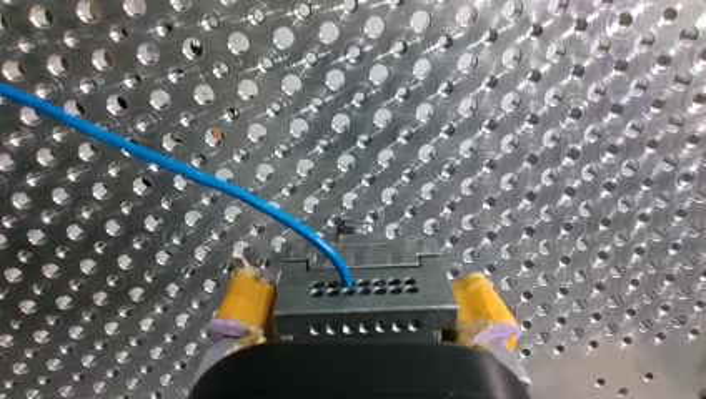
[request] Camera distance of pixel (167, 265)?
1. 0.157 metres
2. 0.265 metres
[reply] 2.
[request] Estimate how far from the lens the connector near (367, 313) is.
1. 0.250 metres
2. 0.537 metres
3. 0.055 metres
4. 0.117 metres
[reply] 4.
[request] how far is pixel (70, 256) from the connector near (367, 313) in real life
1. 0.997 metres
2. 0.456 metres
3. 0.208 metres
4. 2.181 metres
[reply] 3.
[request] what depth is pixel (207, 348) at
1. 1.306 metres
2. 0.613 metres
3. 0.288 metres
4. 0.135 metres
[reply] 3.
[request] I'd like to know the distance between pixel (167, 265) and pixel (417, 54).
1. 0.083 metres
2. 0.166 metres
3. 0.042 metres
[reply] 2.
